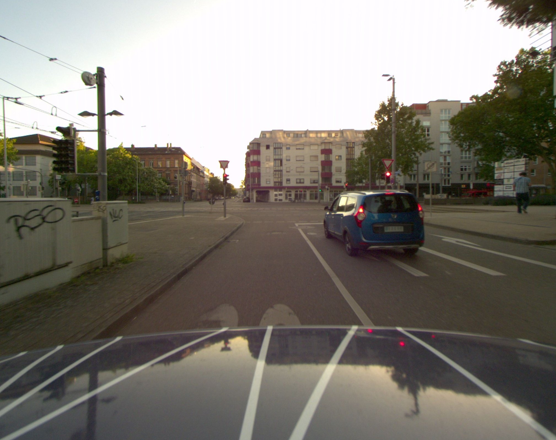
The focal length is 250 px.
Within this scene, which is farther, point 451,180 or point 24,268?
point 451,180

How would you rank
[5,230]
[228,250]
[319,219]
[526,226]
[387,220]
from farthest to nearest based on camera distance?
[319,219]
[526,226]
[228,250]
[387,220]
[5,230]

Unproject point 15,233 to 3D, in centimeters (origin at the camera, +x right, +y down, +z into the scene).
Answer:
(-349, 17, 324)

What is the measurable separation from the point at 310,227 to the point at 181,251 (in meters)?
7.53

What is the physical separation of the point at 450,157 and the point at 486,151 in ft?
59.7

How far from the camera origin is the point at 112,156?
172 ft

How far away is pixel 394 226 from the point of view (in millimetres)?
5665

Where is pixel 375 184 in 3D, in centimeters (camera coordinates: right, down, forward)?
(2359, -873, 6092)

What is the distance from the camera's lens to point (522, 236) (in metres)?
8.58

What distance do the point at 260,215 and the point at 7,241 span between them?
59.7 ft

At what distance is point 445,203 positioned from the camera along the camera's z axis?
36.4 meters

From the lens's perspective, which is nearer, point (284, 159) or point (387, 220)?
point (387, 220)

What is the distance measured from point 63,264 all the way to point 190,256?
10.2 ft

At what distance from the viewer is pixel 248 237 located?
1057cm

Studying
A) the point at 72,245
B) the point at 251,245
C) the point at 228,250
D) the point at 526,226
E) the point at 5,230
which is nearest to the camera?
the point at 5,230

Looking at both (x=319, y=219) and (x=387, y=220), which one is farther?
(x=319, y=219)

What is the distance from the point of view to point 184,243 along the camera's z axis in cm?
881

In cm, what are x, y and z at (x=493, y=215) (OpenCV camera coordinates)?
(1152, -27, 1382)

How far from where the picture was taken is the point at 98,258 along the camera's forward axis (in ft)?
16.6

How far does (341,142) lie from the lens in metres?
60.0

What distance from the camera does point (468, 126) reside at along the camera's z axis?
40212 millimetres

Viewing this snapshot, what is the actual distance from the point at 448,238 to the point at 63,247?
11253 mm

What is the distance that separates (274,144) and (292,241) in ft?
177
